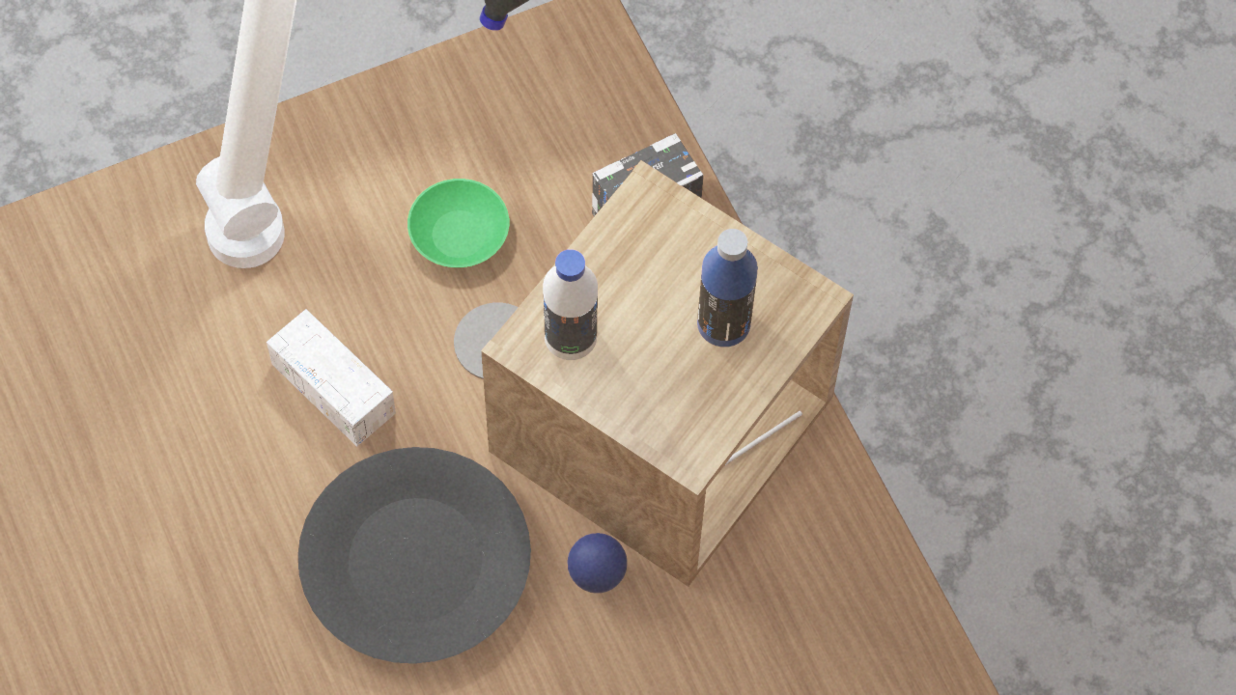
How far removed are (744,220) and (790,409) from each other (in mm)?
1090

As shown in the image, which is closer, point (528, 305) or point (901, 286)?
point (528, 305)

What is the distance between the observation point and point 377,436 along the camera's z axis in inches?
119.20

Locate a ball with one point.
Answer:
[597,563]

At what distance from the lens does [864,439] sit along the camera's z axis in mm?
3925

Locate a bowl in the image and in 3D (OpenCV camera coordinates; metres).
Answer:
(458,223), at (-0.191, -0.148, 3.149)

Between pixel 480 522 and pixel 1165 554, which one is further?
pixel 1165 554

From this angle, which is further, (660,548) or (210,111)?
(210,111)

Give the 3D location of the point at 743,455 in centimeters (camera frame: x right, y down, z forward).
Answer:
(14.3, 12.3, 300.6)

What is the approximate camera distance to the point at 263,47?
278.8cm

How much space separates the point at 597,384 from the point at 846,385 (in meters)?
1.248

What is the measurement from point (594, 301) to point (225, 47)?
1.694 m

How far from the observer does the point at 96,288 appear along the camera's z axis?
10.198 feet

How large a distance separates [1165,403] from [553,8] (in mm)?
1232

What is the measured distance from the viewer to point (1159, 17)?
426.6 cm

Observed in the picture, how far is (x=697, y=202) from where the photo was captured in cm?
287.1

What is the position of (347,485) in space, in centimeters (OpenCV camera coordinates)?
(-30.7, 15.6, 298.0)

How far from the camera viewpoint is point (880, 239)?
407.7cm

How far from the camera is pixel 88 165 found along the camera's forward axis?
13.508 feet
